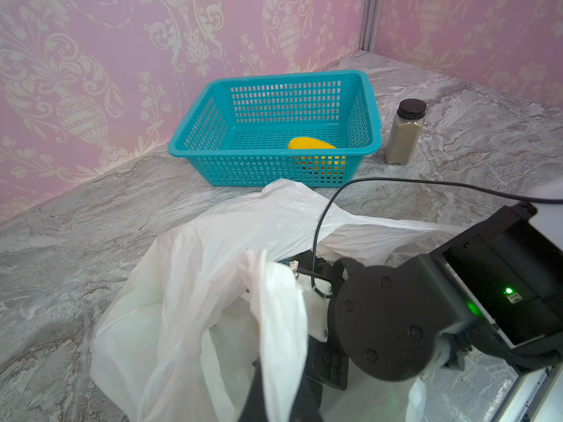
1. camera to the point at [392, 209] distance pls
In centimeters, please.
40.4
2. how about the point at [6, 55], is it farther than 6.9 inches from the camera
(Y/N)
Y
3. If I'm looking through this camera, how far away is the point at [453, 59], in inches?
26.6
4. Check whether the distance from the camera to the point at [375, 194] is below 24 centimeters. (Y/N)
N
